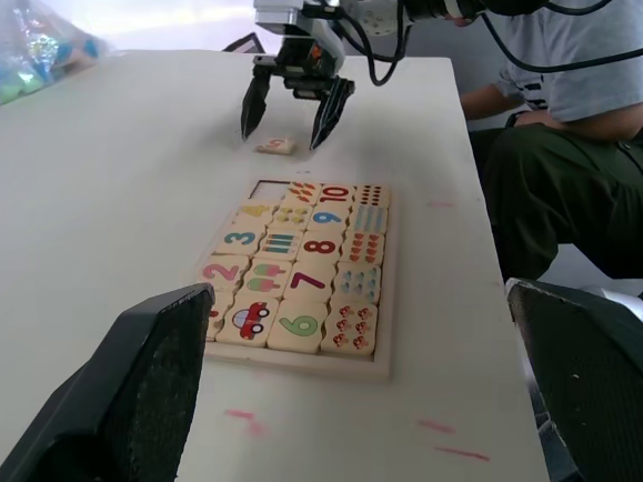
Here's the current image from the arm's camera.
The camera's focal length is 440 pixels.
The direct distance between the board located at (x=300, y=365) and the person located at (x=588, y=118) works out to 32.9 inches.
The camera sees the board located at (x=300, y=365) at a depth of 8.7 inches.
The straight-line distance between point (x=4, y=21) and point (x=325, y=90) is 19.1 inches.
